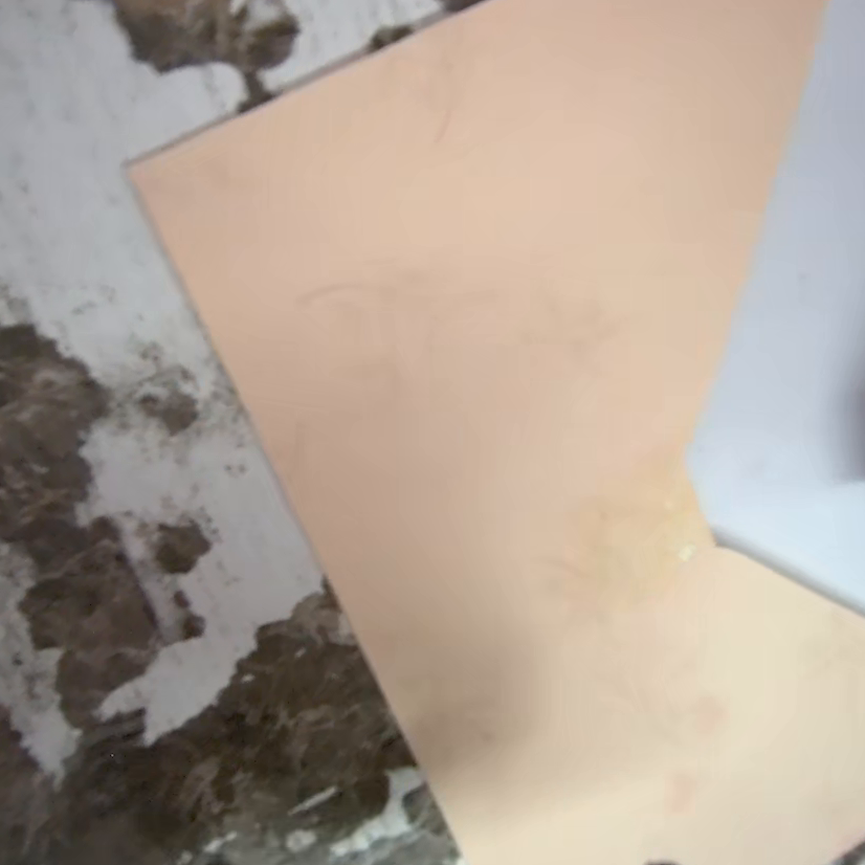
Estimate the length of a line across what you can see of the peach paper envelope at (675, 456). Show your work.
Actual span ≈ 16.4 cm
Opposite edges: (459, 13), (862, 837)
Span in the image = √((862 - 459)² + (837 - 13)²) = 917 px
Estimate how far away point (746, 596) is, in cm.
13.1
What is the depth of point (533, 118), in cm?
11.3
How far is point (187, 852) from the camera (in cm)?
11.7
